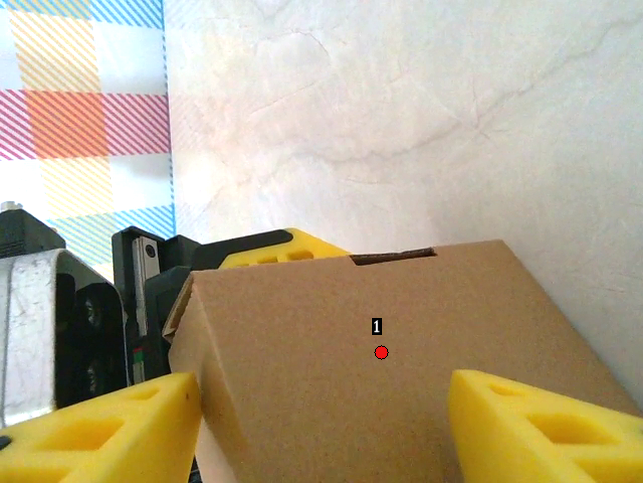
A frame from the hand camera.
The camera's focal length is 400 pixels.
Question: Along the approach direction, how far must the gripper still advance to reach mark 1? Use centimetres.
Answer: 1.3

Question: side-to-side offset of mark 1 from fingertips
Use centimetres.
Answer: right by 1.5

